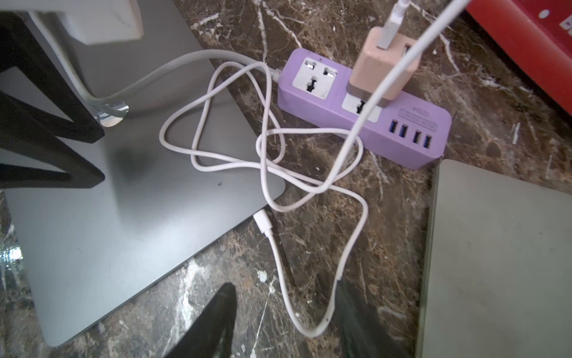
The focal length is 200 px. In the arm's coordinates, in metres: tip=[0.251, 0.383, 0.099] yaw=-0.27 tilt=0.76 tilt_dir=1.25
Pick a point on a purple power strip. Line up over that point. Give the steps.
Purple power strip: pixel (408, 134)
Where the gripper would land: (281, 271)
Offset right in the image ≈ 0.108 m
Offset up in the image ≈ 0.107 m
Image right, in the arm's axes = (cos(yaw), sin(yaw)) = (cos(-0.27), sin(-0.27)) = (0.964, -0.267)
Image up, in the arm's axes = (-sin(yaw), cos(yaw)) = (0.267, 0.964)
Move = offset right × image right + offset up × image up = 0.108 × (0.964, -0.267) + 0.107 × (0.267, 0.964) = (0.133, 0.074) m
New position = tip + move = (0.251, 0.383) + (0.133, 0.074) = (0.384, 0.457) m
Length of the move = √(0.133² + 0.074²) = 0.152 m
Lined up before moving (within 0.02 m)? 0.152 ≥ 0.02, so no
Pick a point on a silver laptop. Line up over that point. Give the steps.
Silver laptop: pixel (104, 237)
Where the gripper would land: (281, 271)
Offset right in the image ≈ -0.148 m
Offset up in the image ≈ 0.023 m
Image right, in the arm's axes = (cos(yaw), sin(yaw)) = (cos(-0.27), sin(-0.27)) = (0.964, -0.267)
Image up, in the arm's axes = (-sin(yaw), cos(yaw)) = (0.267, 0.964)
Move = offset right × image right + offset up × image up = -0.148 × (0.964, -0.267) + 0.023 × (0.267, 0.964) = (-0.137, 0.062) m
New position = tip + move = (0.251, 0.383) + (-0.137, 0.062) = (0.114, 0.445) m
Length of the move = √((-0.137)² + 0.062²) = 0.150 m
Lined up before moving (within 0.02 m)? 0.150 ≥ 0.02, so no
